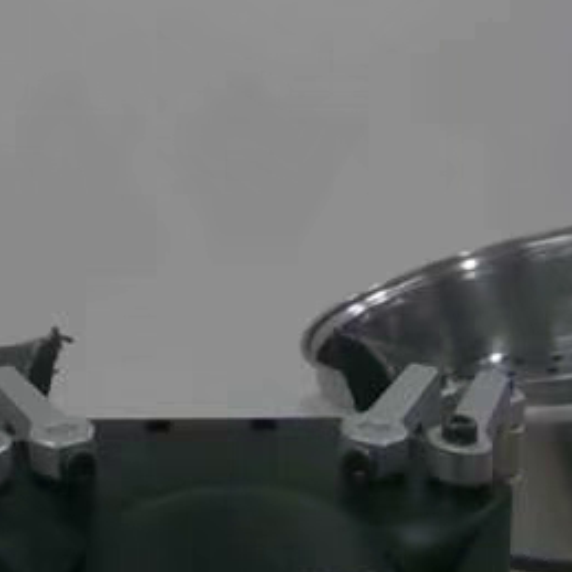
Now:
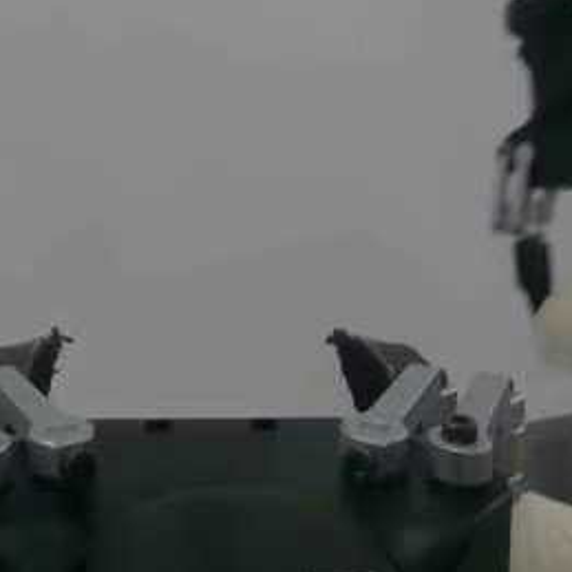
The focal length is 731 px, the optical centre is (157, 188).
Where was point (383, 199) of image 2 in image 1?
[348, 57]
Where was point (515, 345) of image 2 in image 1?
[477, 193]
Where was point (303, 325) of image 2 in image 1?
[274, 184]
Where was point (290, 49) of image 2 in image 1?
out of view
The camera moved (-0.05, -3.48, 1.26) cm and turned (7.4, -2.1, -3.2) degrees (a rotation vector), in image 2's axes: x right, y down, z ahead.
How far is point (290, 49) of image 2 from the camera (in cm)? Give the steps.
Same point in image 1: out of view, so can't triangulate
Depth by eye ≈ 65.8 cm
